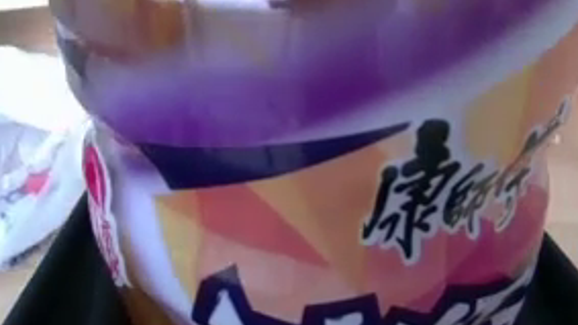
Q1. What's the depth to the spot at <172, 93>?
A1. about 6.5 centimeters

Q2. How far away does the spot at <50, 146> sit from the point where this was shot?
A2. about 70.7 centimeters

Q3. How far off is the spot at <256, 217> from the spot at <501, 137>?
A3. about 2.7 centimeters

